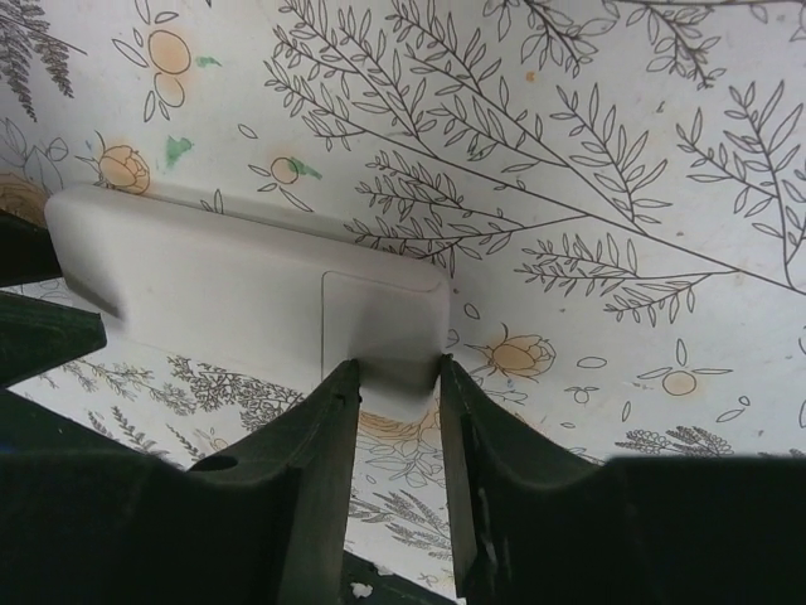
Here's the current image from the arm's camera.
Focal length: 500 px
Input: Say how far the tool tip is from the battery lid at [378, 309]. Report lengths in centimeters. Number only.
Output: 2.3
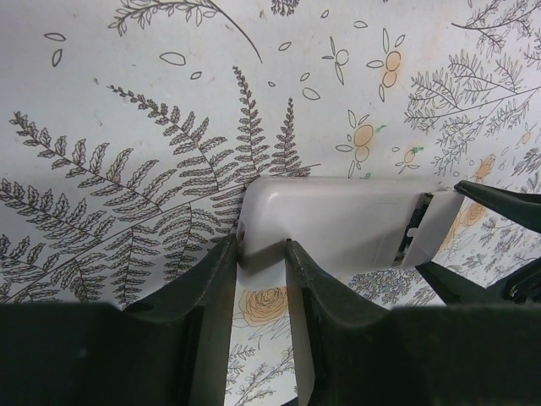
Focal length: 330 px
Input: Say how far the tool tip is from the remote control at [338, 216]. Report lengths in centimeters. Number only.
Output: 4.0
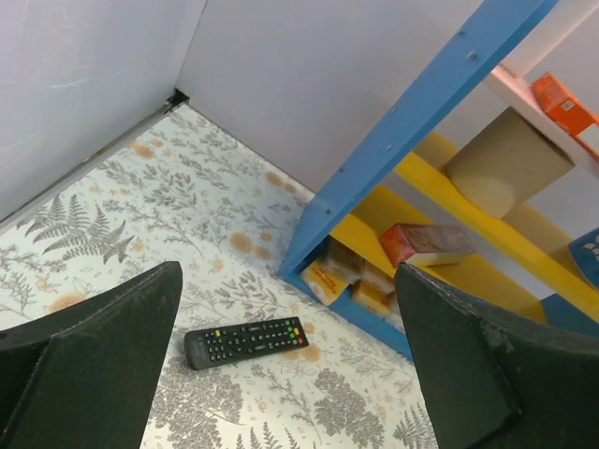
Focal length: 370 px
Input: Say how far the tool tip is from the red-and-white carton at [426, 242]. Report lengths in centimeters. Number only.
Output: 44.7
